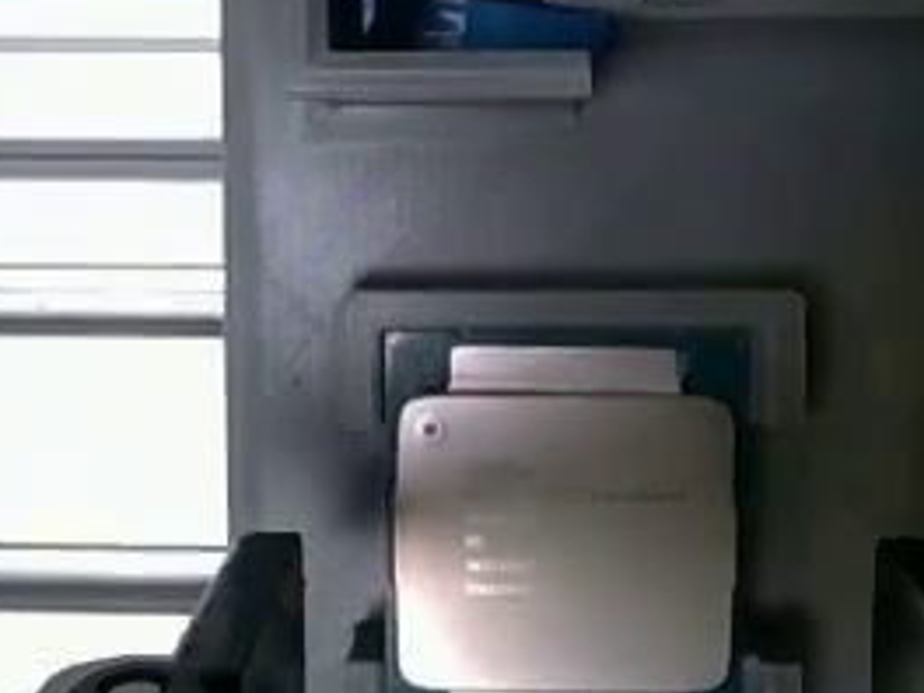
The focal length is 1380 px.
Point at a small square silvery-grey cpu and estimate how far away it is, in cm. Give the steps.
Position in the image: (561, 519)
Edges: (393, 544), (733, 544)
Size in the image = 733 - 393 = 340 px
True size ~ 4.2 cm
Distance from the camera = focal length * true size / size in the image = 1380 * 4.2 / 340 = 17.0 cm
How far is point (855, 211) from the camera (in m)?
0.18
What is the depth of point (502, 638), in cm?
17.1
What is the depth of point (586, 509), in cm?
17.0
